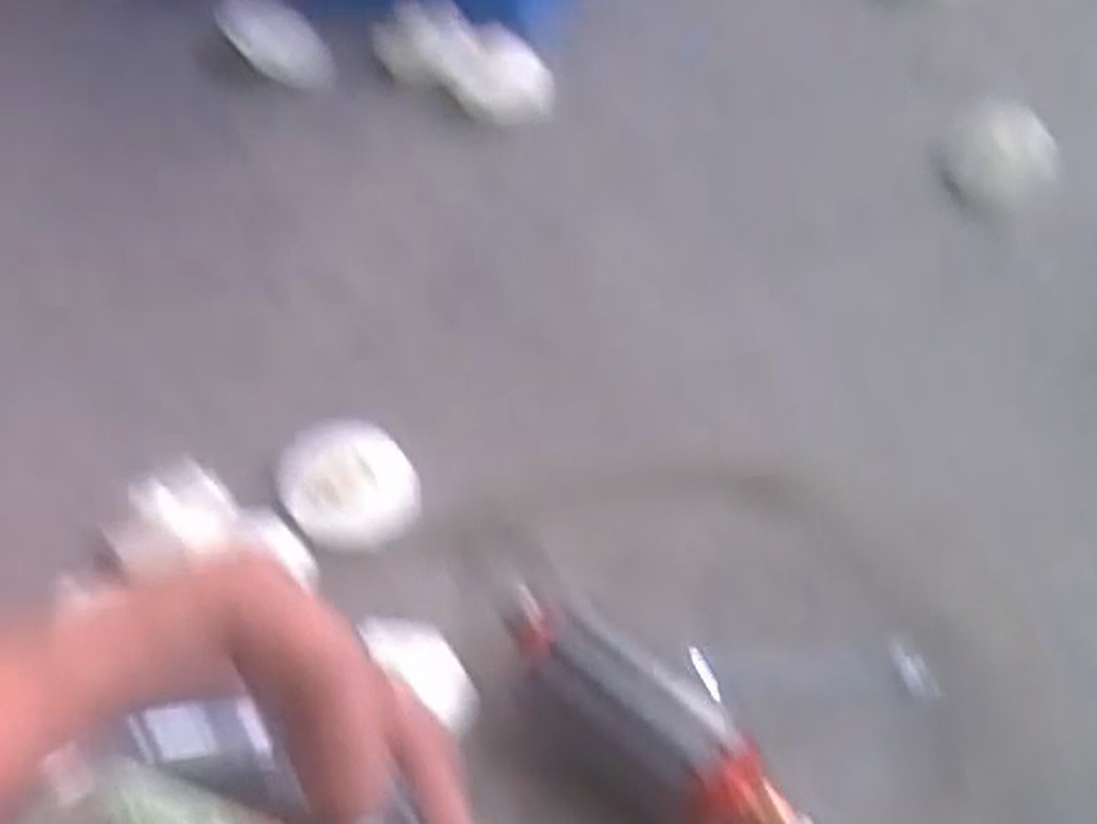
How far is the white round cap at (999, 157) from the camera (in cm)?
67.4
